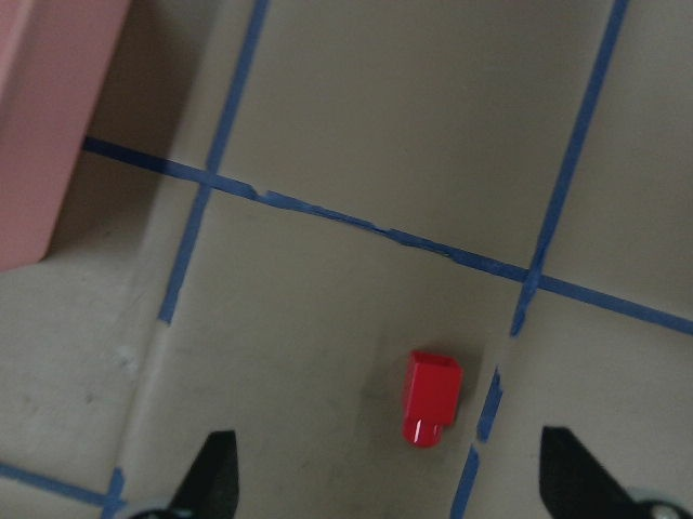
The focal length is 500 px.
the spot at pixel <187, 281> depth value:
347 mm
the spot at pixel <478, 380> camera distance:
351 mm
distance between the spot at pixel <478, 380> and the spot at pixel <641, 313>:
123 mm
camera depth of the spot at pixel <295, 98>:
341 mm
